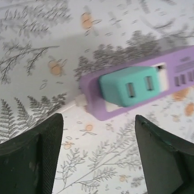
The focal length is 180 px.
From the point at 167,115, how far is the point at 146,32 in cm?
12.3

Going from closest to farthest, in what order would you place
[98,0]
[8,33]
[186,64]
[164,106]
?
1. [8,33]
2. [98,0]
3. [186,64]
4. [164,106]

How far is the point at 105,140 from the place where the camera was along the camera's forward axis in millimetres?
228

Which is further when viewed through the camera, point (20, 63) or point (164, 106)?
point (164, 106)

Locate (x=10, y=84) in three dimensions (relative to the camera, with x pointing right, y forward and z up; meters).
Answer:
(-0.088, 0.177, 0.013)

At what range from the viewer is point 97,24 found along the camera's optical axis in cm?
19.7

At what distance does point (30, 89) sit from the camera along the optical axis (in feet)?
0.61

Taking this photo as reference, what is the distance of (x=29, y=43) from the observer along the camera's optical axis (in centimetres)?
17.6

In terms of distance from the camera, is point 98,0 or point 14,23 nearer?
point 14,23

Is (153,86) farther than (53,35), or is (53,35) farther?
(53,35)

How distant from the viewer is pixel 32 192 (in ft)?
0.27

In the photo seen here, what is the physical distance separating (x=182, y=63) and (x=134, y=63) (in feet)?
0.21

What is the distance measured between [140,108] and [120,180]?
0.11 metres

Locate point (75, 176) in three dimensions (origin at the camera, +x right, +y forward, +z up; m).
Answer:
(-0.027, 0.222, -0.101)

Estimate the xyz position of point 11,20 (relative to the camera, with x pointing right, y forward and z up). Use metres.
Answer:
(-0.082, 0.167, 0.074)

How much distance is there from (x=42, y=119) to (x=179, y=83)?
17.0 centimetres

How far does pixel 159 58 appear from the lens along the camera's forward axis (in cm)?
19.8

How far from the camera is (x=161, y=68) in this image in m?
0.20

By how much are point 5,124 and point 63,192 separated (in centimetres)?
11.3

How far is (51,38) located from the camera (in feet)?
0.60

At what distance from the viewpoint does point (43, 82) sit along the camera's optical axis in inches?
7.40

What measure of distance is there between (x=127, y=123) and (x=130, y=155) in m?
0.05

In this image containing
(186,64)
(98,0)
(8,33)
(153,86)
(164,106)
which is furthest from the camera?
(164,106)
